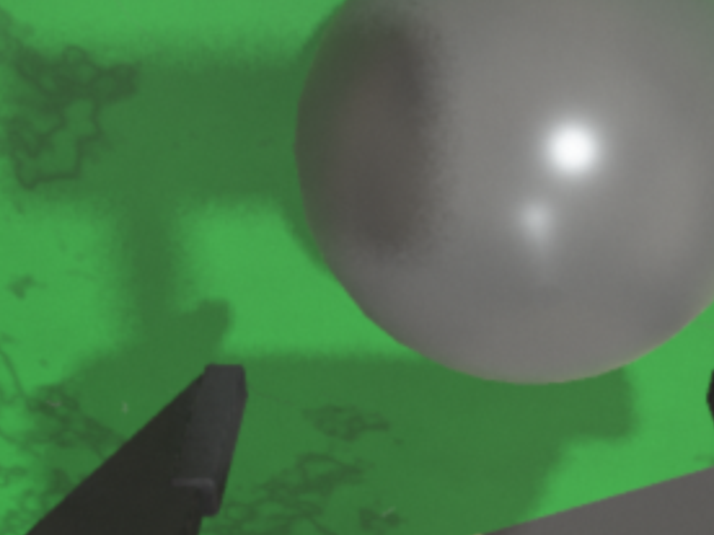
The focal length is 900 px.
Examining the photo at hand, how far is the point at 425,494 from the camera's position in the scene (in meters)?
0.22

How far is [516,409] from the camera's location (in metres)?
0.20

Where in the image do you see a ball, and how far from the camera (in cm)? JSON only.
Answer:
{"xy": [534, 146], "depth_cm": 9.2}

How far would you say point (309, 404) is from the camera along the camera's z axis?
206 millimetres

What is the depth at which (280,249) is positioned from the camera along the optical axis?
0.18 meters

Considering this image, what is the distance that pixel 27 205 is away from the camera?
0.18 metres

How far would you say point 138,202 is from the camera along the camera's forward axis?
17.6 cm
